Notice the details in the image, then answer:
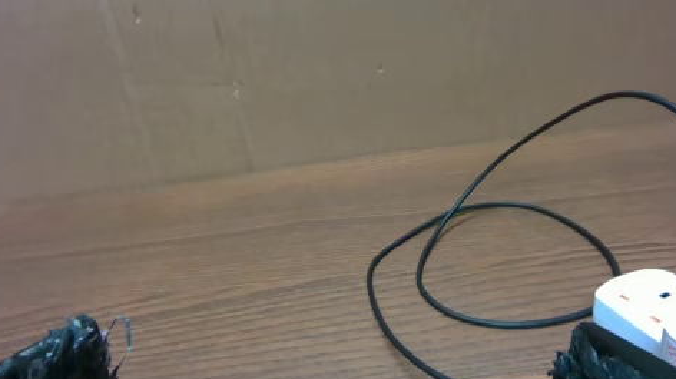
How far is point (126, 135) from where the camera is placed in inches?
25.45

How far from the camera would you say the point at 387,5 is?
0.554 metres

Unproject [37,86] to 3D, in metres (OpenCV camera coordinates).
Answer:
(-0.405, -0.139, 0.623)

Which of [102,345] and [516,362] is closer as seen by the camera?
[102,345]

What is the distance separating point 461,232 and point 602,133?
0.924 feet

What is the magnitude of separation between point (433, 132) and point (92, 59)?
46.0 cm

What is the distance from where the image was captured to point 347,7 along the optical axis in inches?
22.00

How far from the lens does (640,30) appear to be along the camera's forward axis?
0.550 meters

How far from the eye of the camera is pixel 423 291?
0.380 metres

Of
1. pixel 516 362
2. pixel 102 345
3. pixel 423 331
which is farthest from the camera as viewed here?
pixel 423 331

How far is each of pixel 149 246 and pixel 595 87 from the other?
0.578 meters

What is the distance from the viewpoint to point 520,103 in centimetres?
59.7

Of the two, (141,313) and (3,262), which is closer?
(141,313)

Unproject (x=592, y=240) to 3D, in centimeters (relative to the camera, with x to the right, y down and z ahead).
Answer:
(22.0, 4.4, 39.8)

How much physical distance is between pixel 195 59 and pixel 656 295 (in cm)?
54.6

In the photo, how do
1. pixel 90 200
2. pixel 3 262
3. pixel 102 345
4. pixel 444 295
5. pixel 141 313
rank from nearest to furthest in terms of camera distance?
pixel 102 345 → pixel 444 295 → pixel 141 313 → pixel 3 262 → pixel 90 200

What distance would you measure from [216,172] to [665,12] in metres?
0.608

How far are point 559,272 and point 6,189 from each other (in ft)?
2.452

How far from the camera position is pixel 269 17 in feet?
1.868

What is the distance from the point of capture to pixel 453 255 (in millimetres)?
418

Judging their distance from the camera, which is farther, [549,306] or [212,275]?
[212,275]

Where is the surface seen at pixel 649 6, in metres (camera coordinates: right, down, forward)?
(0.372, -0.219, 0.537)

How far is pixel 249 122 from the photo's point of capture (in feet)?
2.066
